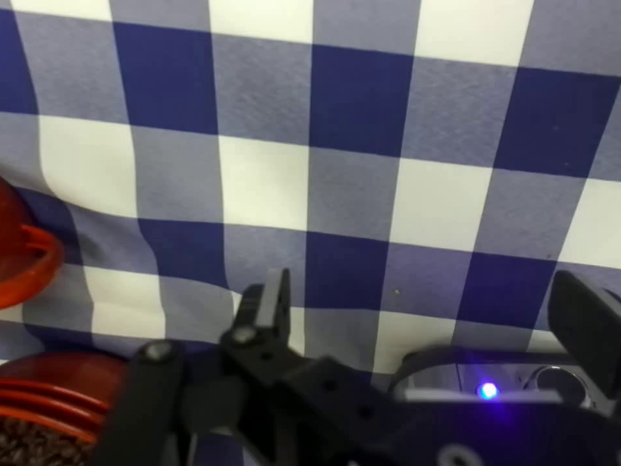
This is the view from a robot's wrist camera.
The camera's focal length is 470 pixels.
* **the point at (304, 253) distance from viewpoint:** 0.232 meters
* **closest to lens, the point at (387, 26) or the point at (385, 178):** the point at (387, 26)
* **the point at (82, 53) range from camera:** 0.199 meters
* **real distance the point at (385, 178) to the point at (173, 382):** 0.136 meters
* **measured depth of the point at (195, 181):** 0.221 meters
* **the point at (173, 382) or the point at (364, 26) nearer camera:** the point at (173, 382)
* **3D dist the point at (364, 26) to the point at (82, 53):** 0.115 meters
